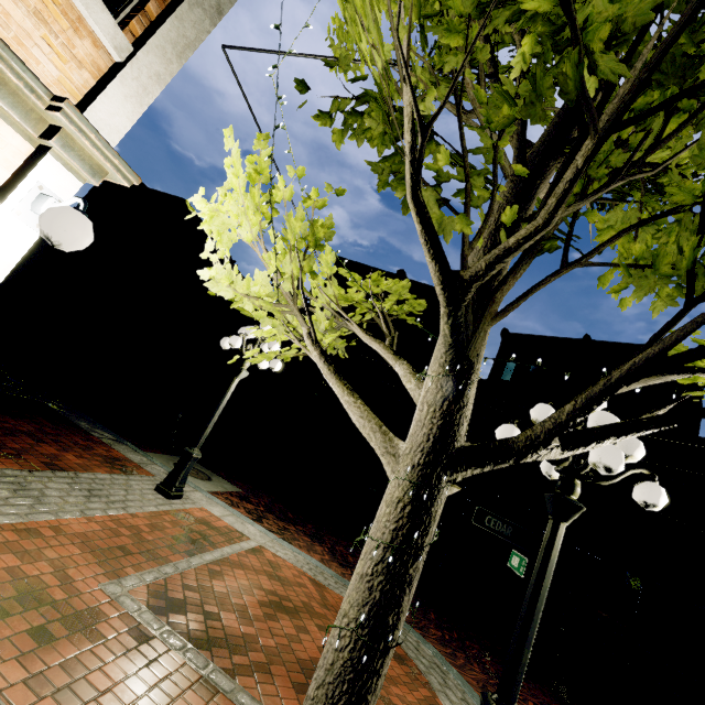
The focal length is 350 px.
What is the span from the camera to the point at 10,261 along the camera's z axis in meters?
2.67

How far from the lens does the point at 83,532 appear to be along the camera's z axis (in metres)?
4.07

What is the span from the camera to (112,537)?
169 inches

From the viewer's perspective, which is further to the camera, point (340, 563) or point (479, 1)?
point (340, 563)

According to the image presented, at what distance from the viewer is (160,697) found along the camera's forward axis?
101 inches

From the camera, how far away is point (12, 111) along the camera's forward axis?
2.47 meters

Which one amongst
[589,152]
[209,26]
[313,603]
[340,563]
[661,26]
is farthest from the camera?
[340,563]

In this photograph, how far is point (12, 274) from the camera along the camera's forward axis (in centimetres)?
3039

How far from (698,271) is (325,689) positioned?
2231 millimetres

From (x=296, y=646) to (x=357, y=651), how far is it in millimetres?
3079

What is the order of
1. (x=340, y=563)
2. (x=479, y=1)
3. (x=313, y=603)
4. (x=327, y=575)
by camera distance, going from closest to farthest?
(x=479, y=1)
(x=313, y=603)
(x=327, y=575)
(x=340, y=563)

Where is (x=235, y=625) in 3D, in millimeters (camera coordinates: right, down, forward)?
(-1251, 2908, 3760)

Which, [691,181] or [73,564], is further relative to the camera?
[73,564]

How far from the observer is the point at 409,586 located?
1.69m

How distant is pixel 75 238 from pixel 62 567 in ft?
10.2

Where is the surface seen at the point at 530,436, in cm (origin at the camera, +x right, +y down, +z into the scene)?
(83, 39, 164)

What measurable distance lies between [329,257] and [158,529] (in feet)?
15.3

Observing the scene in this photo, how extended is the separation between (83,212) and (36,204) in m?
0.42

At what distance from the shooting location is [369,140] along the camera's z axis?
68.3 inches

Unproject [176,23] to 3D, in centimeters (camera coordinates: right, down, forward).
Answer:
(-155, -290, 311)

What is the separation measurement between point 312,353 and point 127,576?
11.0 ft

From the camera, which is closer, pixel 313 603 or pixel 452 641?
pixel 313 603

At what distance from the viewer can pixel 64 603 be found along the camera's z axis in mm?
2963
